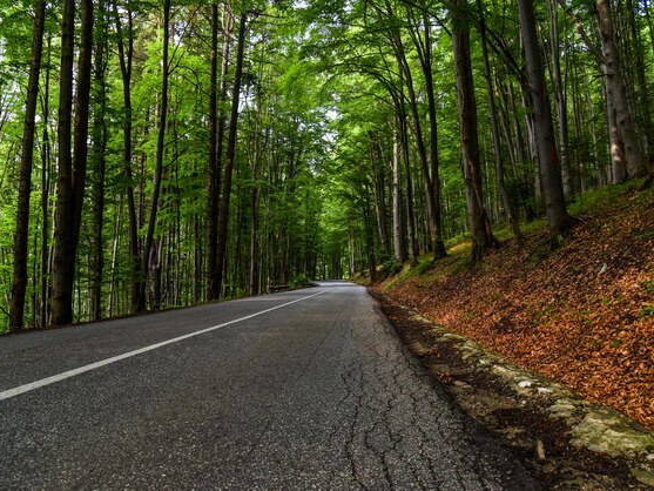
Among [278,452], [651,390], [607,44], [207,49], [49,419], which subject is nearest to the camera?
[278,452]

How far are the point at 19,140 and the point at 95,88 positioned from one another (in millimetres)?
8399

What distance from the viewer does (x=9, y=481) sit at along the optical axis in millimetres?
1687

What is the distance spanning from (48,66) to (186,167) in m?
8.76

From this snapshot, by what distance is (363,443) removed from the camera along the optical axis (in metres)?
2.17

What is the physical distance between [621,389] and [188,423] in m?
3.34

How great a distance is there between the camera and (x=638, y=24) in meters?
16.2

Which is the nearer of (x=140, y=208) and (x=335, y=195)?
(x=140, y=208)

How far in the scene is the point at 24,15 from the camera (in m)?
10.7

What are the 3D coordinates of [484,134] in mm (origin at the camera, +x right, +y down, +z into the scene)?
(10542, -7423, 24784)

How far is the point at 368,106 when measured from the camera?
2290 centimetres

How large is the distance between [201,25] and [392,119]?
39.9ft

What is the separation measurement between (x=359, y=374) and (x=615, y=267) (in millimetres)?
4041

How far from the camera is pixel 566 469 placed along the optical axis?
1921 mm

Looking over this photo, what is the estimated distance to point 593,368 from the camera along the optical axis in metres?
3.53

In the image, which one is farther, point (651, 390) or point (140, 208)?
point (140, 208)

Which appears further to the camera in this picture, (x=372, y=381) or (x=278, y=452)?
(x=372, y=381)

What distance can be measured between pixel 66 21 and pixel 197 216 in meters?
14.0

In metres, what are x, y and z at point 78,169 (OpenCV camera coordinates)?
(-6.43, -1.96, 9.83)

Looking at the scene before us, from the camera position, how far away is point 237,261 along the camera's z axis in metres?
27.0

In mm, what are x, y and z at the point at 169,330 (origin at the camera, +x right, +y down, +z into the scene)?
(-2614, 1417, 6292)

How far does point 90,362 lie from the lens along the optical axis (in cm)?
386

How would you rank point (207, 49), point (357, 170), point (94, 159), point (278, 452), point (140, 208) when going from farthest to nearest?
point (357, 170), point (140, 208), point (207, 49), point (94, 159), point (278, 452)
